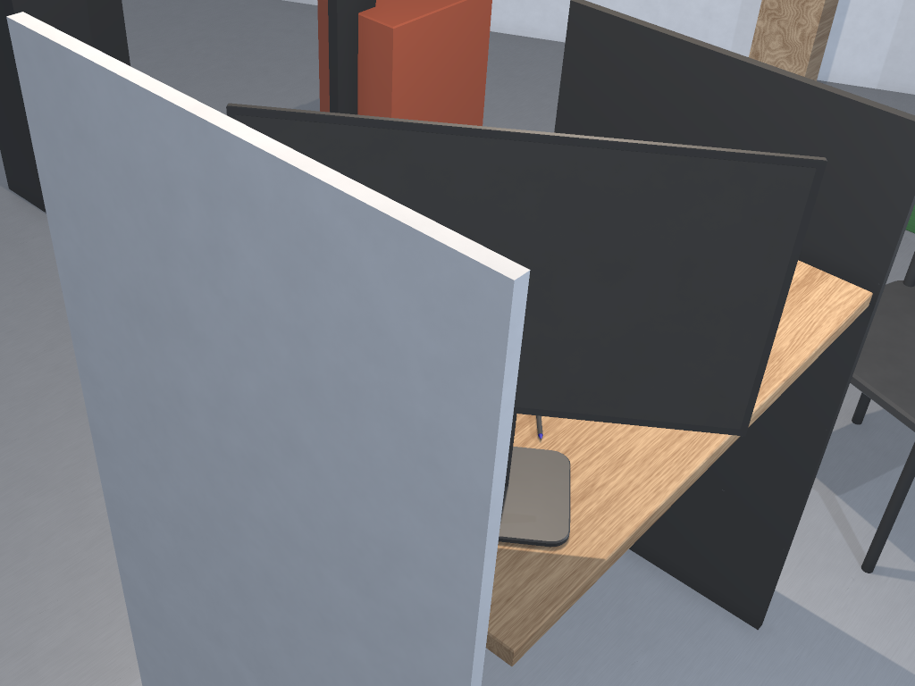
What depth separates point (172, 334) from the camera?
49.54 inches

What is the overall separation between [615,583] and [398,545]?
4.866 ft

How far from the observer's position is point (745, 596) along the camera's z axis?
2.415 m

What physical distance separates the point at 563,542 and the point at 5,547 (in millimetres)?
1617

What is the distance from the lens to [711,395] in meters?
1.318

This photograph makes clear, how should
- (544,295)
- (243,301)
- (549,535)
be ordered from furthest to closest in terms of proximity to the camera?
(549,535)
(544,295)
(243,301)

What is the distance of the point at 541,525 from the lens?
140.4 centimetres

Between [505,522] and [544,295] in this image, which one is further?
[505,522]

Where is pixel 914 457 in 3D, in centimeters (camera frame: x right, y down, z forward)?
(97.7, 24.5, 235.7)

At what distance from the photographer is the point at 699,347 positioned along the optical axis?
4.188ft

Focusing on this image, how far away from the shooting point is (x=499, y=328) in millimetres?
883

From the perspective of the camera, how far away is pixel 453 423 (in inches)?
38.62

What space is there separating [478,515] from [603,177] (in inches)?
15.03

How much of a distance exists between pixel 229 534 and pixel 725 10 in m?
3.944

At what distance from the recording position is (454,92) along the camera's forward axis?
3.452 metres

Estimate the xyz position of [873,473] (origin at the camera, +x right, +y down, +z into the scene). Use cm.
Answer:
(107.6, 33.9, 285.2)

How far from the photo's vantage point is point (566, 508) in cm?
143.0

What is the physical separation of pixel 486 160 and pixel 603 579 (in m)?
1.589

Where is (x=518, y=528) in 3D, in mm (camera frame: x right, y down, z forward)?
(78, 235, 1399)

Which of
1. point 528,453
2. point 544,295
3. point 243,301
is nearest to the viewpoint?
point 243,301

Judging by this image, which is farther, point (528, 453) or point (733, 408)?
point (528, 453)

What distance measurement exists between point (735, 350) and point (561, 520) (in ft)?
1.051

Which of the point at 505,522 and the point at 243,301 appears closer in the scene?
the point at 243,301
